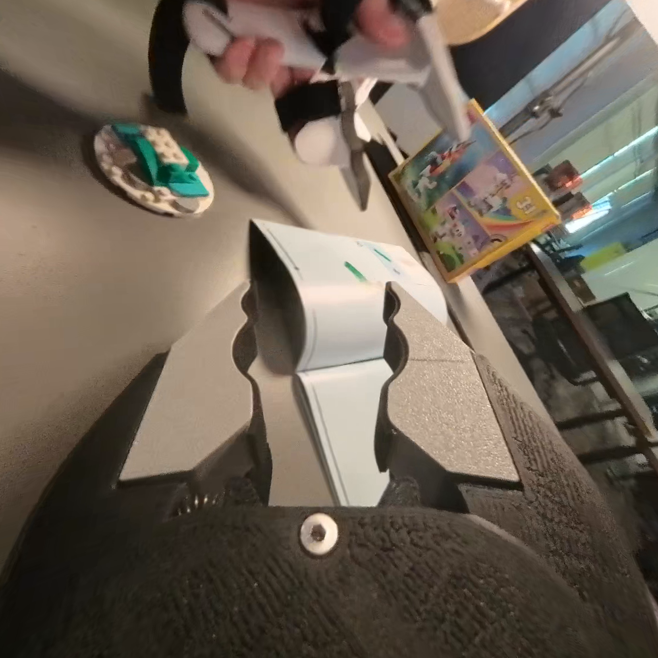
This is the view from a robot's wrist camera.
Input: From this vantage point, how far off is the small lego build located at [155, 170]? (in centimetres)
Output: 16.4 centimetres
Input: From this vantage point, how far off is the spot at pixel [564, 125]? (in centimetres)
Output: 407.6 centimetres
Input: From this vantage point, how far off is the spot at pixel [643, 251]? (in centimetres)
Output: 473.8 centimetres
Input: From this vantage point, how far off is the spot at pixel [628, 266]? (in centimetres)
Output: 481.1 centimetres
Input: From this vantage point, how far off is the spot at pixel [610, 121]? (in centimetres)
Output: 424.5 centimetres
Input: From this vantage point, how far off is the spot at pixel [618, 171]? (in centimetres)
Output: 487.7 centimetres
